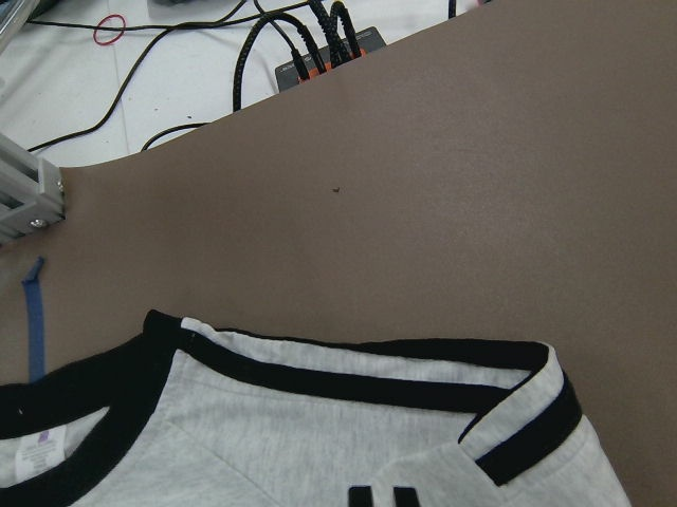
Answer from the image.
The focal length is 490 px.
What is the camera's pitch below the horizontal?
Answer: 64°
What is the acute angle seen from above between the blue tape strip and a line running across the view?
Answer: 77°
